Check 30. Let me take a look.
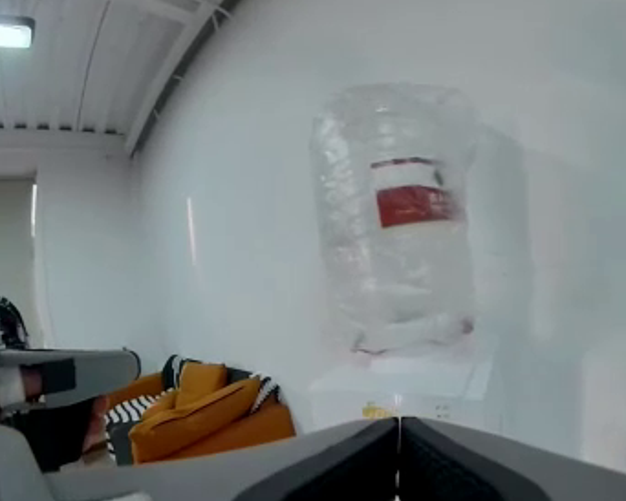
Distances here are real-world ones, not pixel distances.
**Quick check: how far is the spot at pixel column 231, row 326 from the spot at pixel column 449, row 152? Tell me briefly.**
About 143.0 cm apart.

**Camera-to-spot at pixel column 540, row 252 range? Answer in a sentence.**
The spot at pixel column 540, row 252 sits about 50.3 cm away.

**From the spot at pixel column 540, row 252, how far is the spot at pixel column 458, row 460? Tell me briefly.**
The distance is about 66.0 cm.

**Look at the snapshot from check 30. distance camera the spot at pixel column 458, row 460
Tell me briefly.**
5.8 cm or so.

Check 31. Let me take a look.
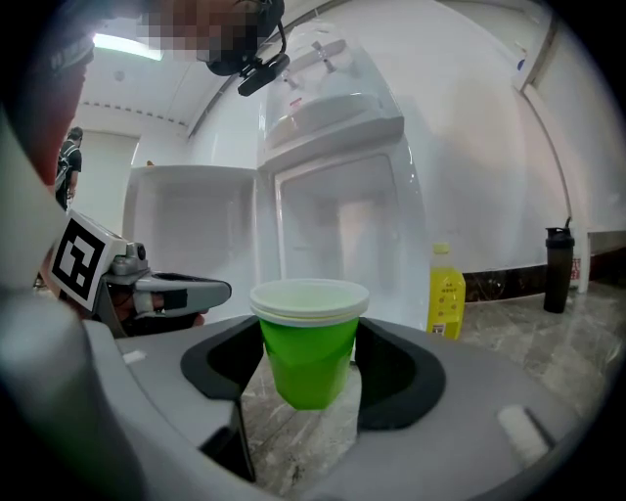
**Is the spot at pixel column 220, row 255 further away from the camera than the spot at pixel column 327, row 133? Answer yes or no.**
yes

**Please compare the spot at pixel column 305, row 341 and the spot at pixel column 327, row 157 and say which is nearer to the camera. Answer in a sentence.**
The spot at pixel column 305, row 341 is nearer the lens.

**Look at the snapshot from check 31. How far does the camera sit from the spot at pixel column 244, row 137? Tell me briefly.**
It's roughly 28.7 cm from the lens.

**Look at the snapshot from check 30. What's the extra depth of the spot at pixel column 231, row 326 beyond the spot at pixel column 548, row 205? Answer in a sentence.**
The spot at pixel column 231, row 326 sits 106.4 cm further back.

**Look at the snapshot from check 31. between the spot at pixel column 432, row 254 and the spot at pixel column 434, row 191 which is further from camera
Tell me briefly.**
The spot at pixel column 434, row 191, by depth.

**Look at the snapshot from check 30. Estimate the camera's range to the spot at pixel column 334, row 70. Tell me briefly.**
Looks like 102.1 cm.

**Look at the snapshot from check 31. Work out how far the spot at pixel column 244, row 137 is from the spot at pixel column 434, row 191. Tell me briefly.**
Just about 47.8 cm.

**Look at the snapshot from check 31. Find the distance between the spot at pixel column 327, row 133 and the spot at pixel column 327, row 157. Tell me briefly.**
Close to 5.0 cm.

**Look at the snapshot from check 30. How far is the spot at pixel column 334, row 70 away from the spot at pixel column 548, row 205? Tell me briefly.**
approx 92.1 cm

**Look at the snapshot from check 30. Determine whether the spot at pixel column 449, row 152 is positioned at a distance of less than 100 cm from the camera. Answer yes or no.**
yes

